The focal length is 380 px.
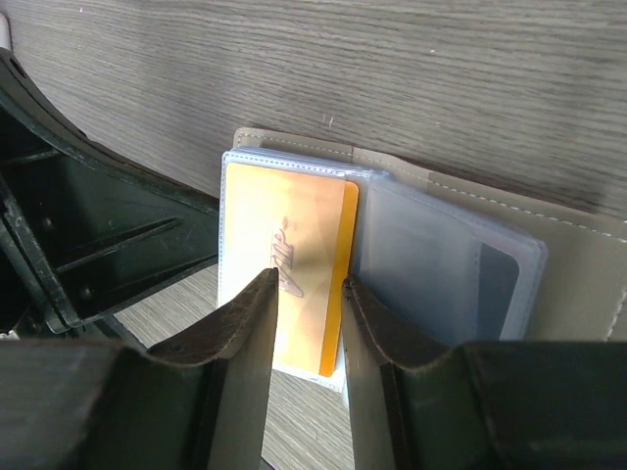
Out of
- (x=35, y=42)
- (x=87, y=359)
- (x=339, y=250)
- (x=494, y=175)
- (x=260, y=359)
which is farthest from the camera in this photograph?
(x=35, y=42)

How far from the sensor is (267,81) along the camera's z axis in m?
0.167

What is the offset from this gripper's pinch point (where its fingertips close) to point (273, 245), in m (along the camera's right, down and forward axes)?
(-0.014, -0.014, 0.003)

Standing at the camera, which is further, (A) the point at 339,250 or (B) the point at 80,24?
(B) the point at 80,24

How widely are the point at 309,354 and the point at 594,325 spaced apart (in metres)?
0.099

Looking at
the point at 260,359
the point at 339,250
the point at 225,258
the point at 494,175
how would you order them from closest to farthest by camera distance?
the point at 260,359
the point at 494,175
the point at 339,250
the point at 225,258

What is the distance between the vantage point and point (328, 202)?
0.140 m

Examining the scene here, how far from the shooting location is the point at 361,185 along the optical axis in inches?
5.36

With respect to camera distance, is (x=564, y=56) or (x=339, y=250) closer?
(x=564, y=56)

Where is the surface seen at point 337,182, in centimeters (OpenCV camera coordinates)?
(0.8, -1.9, 13.7)

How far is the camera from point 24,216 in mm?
126

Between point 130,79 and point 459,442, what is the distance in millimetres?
255

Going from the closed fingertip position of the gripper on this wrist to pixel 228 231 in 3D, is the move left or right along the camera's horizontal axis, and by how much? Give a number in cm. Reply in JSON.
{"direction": "left", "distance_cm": 3.3}

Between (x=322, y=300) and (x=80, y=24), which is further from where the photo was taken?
(x=80, y=24)

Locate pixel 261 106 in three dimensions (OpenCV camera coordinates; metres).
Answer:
(-0.024, -0.058, 0.172)

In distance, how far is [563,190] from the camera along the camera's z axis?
11.0 cm

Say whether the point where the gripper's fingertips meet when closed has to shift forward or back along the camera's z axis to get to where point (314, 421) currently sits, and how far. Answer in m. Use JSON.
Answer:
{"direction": "forward", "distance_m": 0.042}

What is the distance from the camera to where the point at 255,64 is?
16.9 centimetres

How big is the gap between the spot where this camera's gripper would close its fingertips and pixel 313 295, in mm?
7

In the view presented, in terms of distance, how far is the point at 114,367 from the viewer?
0.035 m

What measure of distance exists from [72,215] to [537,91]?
0.161 m

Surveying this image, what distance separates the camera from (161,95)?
21.4 cm

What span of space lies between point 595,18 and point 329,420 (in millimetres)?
182

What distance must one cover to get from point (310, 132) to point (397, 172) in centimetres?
4.2

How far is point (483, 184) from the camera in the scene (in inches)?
4.83

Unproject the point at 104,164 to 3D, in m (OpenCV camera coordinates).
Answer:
(-0.076, -0.026, 0.138)

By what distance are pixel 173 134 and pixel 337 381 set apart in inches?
6.16
